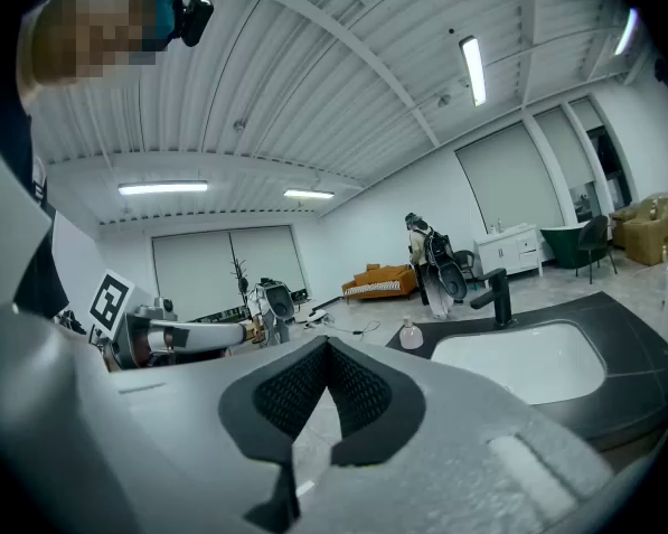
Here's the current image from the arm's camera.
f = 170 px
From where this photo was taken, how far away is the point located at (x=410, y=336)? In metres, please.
0.52 m

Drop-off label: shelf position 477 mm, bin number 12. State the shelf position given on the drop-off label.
The shelf position is 477 mm.

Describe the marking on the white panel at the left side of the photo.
It has a black and white square pattern like a fiducial marker.

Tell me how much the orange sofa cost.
I can't tell the sofa's price from the photo.

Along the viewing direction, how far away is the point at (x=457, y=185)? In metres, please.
2.54 m

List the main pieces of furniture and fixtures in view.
Sink, faucet, orange sofa, white cabinet, chairs, ceiling lights, window blinds

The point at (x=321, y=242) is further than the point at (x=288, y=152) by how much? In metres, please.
3.03 m

